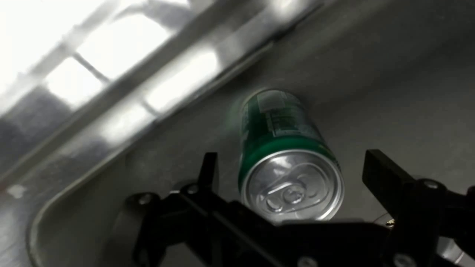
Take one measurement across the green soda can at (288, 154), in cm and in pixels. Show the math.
Actual size ≈ 4.8 cm
Endpoints: (241, 158), (332, 152)
Apparent size = √((332 − 241)² + (158 − 152)²) = 91 px
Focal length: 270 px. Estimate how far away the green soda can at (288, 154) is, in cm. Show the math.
Depth = focal length × actual size / apparent size = 270 × 4.8 / 91 = 14.2 cm
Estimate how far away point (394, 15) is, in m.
0.198
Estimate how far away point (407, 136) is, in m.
0.238
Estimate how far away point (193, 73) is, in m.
0.100
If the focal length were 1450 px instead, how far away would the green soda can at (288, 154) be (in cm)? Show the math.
Depth = focal length × actual size / apparent size = 1450 × 4.8 / 91 = 76.5 cm
